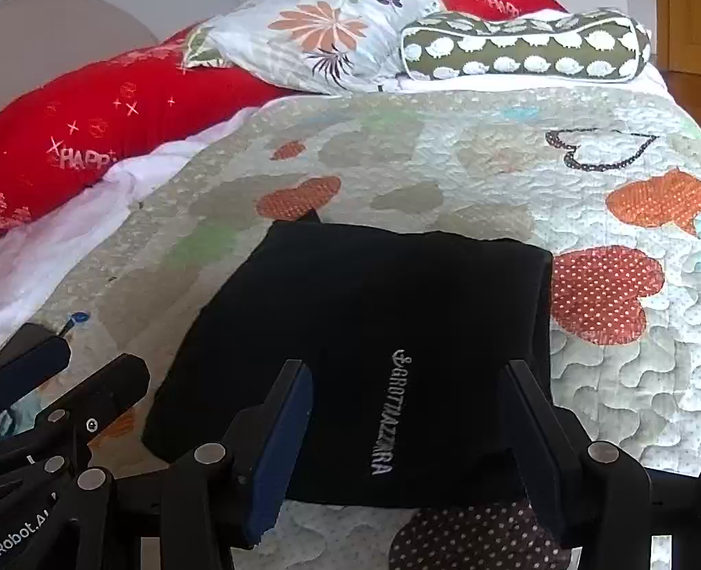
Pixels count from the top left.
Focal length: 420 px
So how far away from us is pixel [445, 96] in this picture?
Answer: 0.540 metres
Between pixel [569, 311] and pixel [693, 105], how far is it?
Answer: 2.122 metres
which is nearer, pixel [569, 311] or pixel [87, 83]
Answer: pixel [569, 311]
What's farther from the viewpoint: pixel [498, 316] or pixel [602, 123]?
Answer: pixel [602, 123]
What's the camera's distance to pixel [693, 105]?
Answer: 1.407 metres
